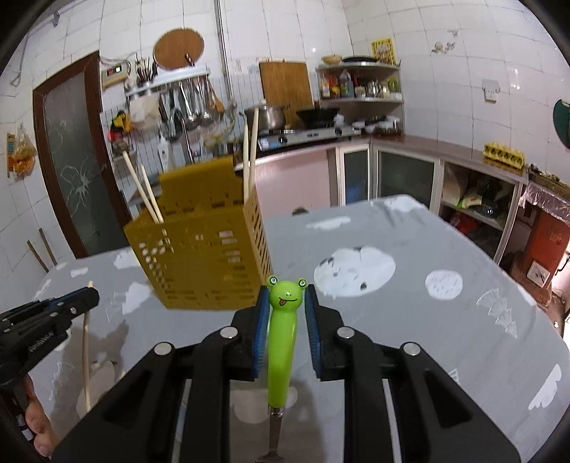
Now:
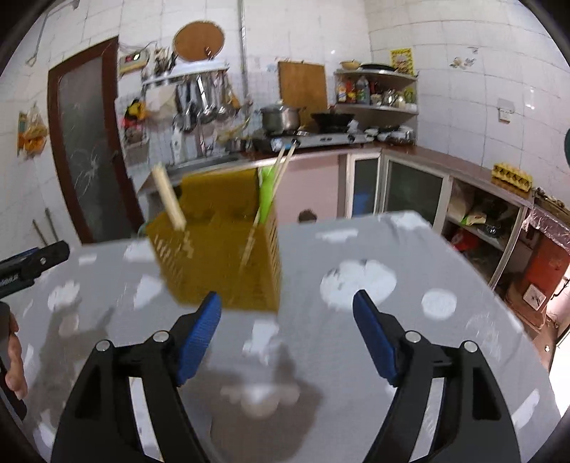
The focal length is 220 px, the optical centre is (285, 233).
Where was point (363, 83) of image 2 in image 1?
[346, 76]
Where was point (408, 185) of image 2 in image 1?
[399, 173]
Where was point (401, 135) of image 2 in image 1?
[388, 125]
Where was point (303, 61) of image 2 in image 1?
[284, 60]
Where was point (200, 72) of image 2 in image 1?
[181, 79]
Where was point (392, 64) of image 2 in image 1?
[373, 55]
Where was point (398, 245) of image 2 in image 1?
[394, 229]
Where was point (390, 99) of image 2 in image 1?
[374, 90]
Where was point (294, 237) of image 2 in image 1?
[283, 229]
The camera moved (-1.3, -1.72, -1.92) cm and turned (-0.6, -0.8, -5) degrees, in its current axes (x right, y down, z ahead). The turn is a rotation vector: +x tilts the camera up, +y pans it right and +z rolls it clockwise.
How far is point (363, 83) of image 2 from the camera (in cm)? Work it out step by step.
Same point in image 1: (346, 76)
Lens distortion: too large to triangulate
Depth ≈ 146.8 cm
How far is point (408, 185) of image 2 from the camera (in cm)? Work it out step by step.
Same point in image 1: (399, 173)
Lens distortion: too large to triangulate
Depth ≈ 127.9 cm
